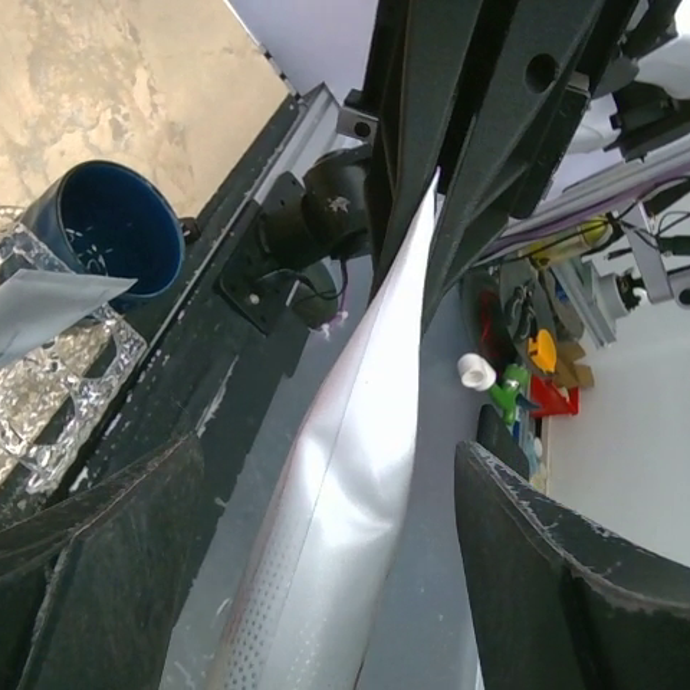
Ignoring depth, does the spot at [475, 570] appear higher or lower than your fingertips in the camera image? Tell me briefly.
In the camera image, the spot at [475, 570] appears lower than the fingertips.
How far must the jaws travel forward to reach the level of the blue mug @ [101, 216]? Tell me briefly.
26.4 cm or so.
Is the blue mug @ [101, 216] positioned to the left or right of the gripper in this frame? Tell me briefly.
Looks like left.
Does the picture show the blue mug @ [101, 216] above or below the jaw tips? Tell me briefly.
In the picture, the blue mug @ [101, 216] is above the jaw tips.
